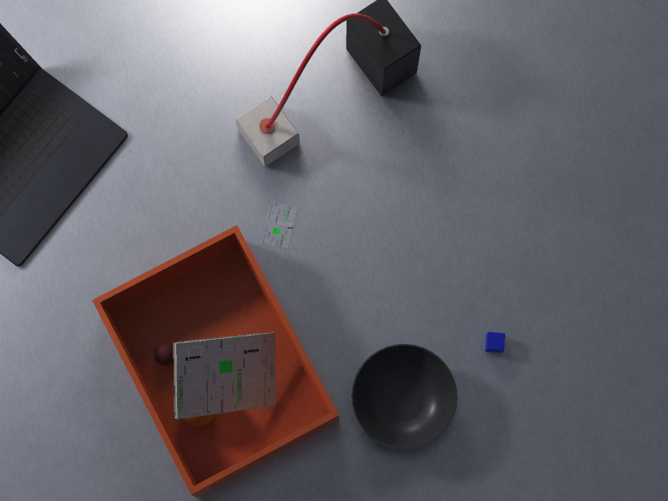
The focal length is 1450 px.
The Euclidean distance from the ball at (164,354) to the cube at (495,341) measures 2 feet.
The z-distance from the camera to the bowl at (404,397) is 9 feet.
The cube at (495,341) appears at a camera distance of 9 feet.
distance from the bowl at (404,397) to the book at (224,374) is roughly 1 foot
